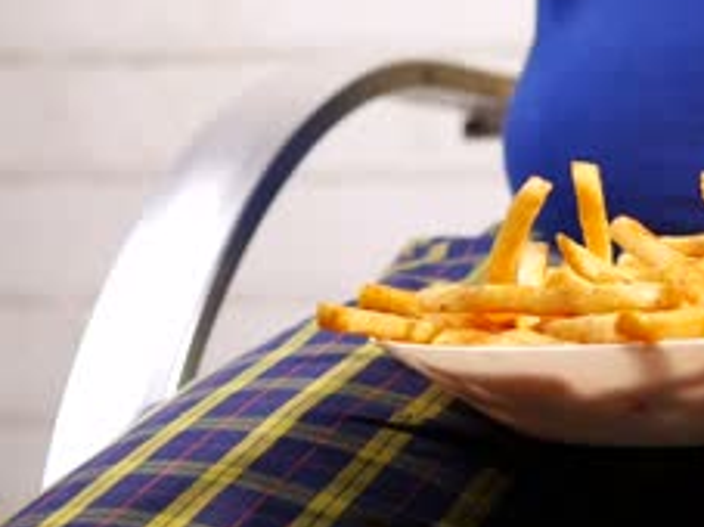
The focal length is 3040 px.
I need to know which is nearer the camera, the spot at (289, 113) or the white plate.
the white plate
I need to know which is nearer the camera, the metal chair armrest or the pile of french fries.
the pile of french fries
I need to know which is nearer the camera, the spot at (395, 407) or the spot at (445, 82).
the spot at (395, 407)
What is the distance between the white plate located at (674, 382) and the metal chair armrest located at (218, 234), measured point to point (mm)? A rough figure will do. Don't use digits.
four hundred twenty-two millimetres
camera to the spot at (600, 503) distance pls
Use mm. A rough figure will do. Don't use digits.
one thousand eighty-nine millimetres
